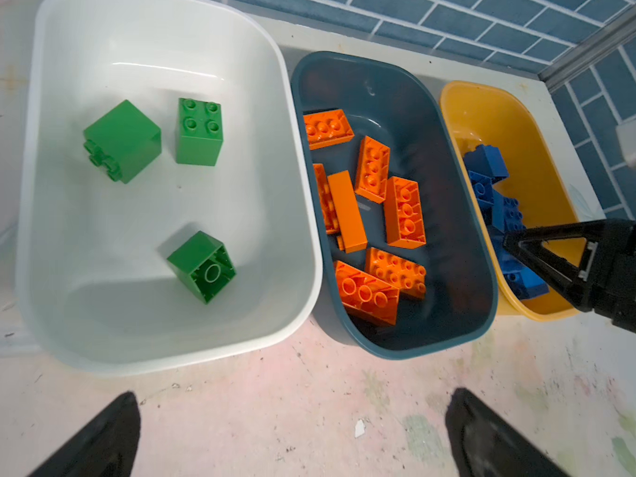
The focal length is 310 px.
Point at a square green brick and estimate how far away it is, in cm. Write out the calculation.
Location: (199, 261)
Edge pixels: (183, 244), (225, 285)
Span in pixels = √((225 − 183)² + (285 − 244)²) = 59 px
Actual span ≈ 4.2 cm
Depth = focal length × actual span ÷ span in pixels = 310 × 4.2 ÷ 59 = 22.1 cm
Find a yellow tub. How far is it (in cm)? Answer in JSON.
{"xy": [486, 117], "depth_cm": 39.9}
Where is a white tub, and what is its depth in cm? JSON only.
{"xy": [146, 45], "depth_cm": 26.1}
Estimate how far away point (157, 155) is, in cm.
25.2
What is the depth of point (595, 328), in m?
0.417
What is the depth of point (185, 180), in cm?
26.0
